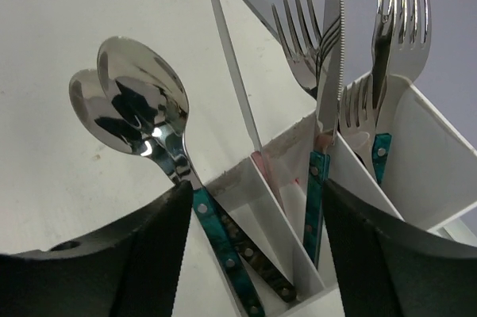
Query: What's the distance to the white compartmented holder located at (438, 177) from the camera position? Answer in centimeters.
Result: 18.4
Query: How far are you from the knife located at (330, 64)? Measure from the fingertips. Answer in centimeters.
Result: 8.1
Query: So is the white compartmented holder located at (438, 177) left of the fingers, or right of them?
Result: right
